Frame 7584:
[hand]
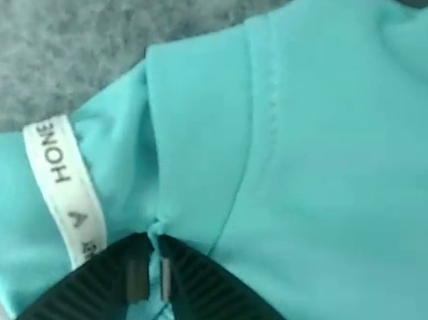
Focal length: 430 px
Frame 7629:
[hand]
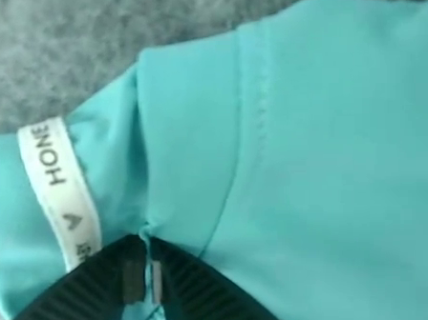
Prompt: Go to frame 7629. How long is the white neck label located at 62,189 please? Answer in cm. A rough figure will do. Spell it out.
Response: four centimetres

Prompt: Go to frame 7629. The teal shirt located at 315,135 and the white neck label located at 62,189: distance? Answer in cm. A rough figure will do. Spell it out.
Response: six centimetres

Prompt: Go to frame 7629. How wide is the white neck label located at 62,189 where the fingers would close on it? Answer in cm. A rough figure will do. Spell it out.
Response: one centimetre

